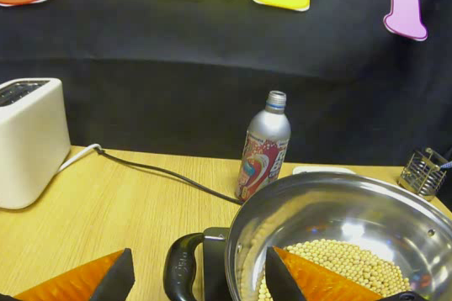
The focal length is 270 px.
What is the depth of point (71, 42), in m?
0.493
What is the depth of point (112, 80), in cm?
54.8
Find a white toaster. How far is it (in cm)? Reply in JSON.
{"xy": [7, 128], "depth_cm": 25.8}
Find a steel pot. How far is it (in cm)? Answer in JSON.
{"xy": [314, 206], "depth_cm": 26.1}
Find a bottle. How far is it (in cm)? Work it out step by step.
Position in the image: (268, 128)
Opposite edges: (245, 142), (285, 152)
Apparent span = √((285 − 245)² + (152 − 142)²) = 41 px
Real span ≈ 5.7 cm
Distance = focal length × real span / apparent span = 270 × 5.7 / 41 = 37.5 cm
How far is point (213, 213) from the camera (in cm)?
37.1
